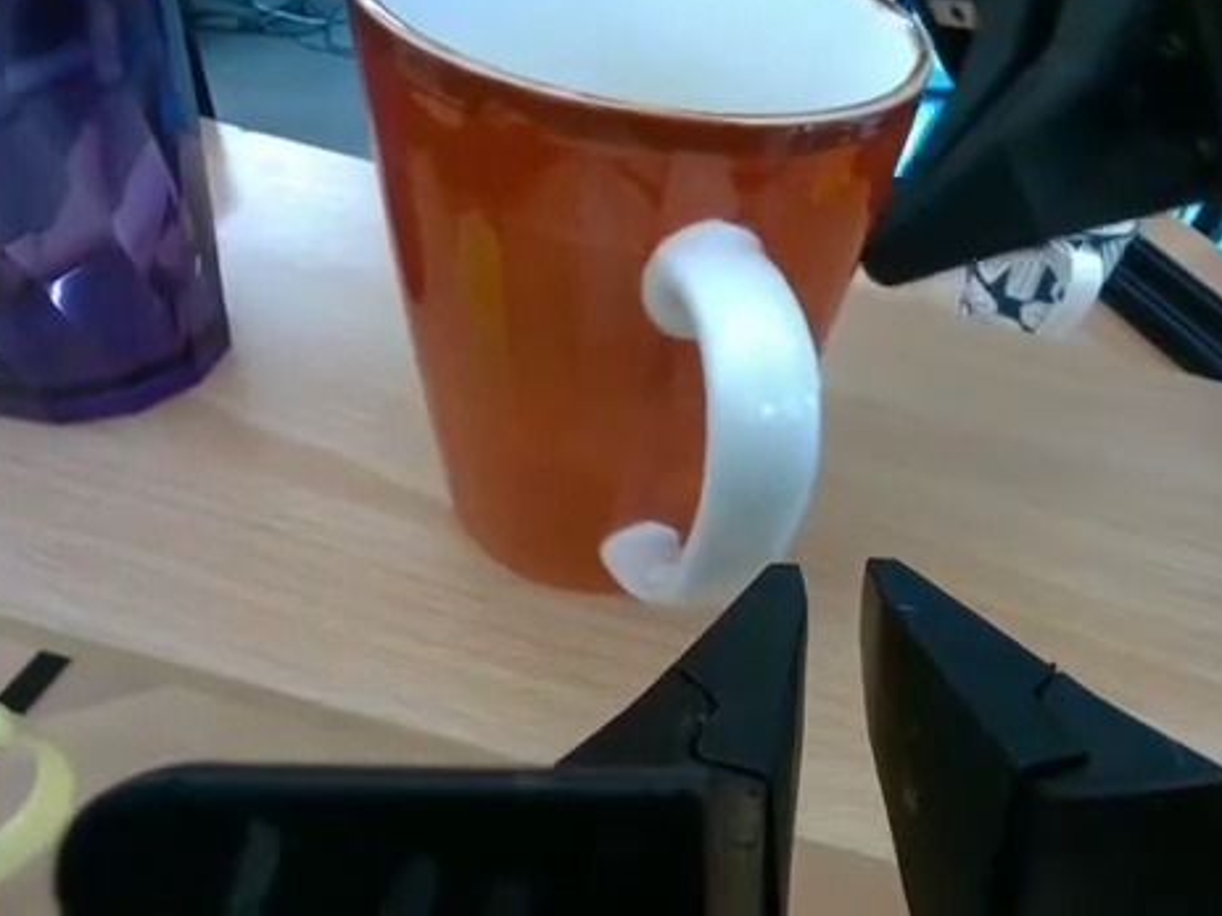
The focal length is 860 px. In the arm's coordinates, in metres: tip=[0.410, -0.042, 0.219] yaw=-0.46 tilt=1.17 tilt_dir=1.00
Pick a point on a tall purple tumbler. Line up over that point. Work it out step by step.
Tall purple tumbler: at (46, 207)
Where the gripper would land: (684, 841)
Gap right in the picture ≈ -0.145 m
Gap up in the picture ≈ 0.091 m
Picture right, in the arm's axes = (cos(yaw), sin(yaw)) = (cos(-0.46), sin(-0.46)) = (0.896, -0.444)
Picture up, in the arm's axes = (-sin(yaw), cos(yaw)) = (0.444, 0.896)
Move = gap right × picture right + gap up × picture up = -0.145 × (0.896, -0.444) + 0.091 × (0.444, 0.896) = (-0.090, 0.146) m
Goal = tip + move = (0.410, -0.042) + (-0.090, 0.146) = (0.320, 0.104) m
Length of the move = √((-0.090)² + 0.146²) = 0.172 m
Lined up before the move (within 0.02 m)? 0.172 ≥ 0.02, so no
